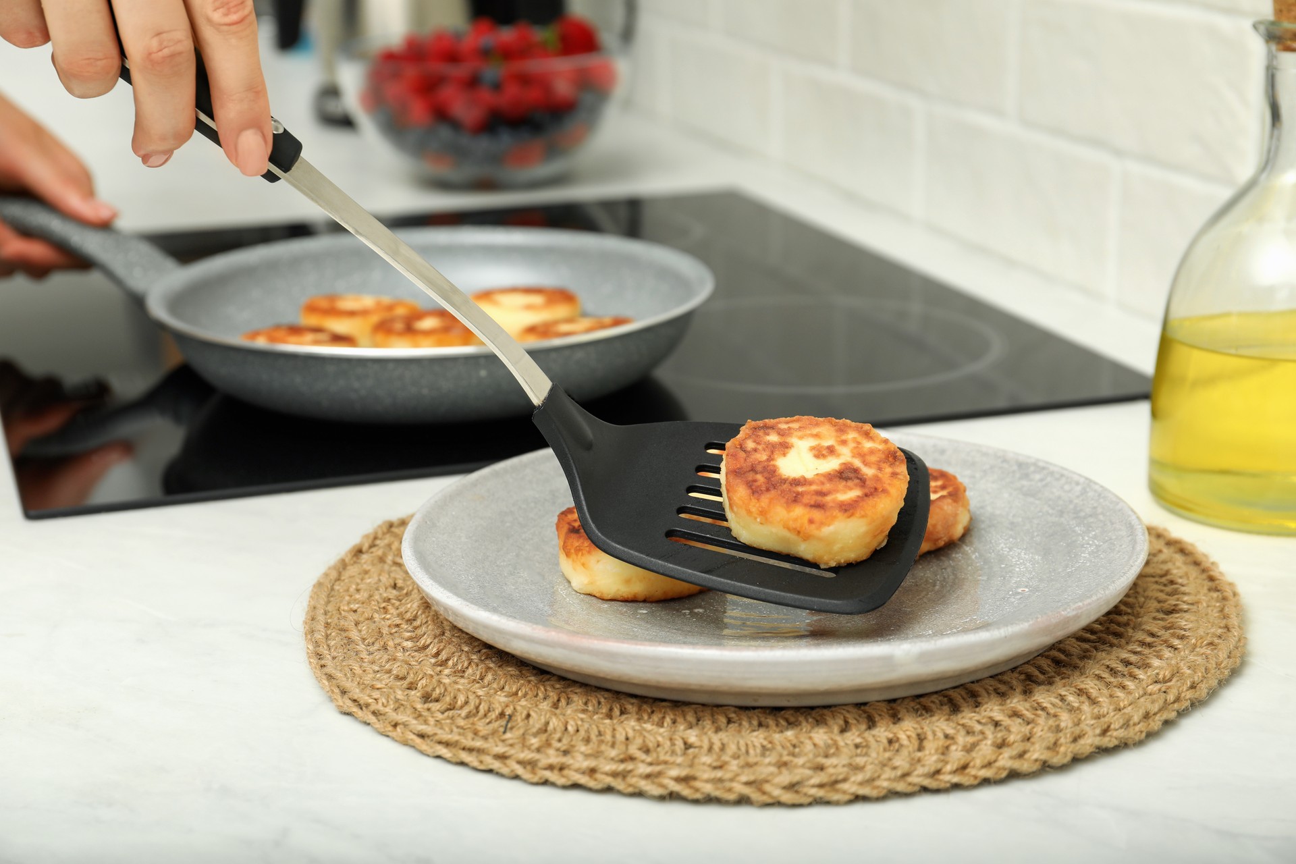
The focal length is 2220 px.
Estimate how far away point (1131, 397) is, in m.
1.080
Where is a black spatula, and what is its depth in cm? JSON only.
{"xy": [628, 457], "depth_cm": 82.1}
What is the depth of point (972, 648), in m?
0.706
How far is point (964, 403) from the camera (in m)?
1.074
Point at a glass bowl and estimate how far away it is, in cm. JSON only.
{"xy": [480, 102], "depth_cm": 159.0}
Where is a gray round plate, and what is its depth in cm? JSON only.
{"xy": [766, 645], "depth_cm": 74.4}
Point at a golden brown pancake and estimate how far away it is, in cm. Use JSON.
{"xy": [813, 487], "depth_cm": 76.2}
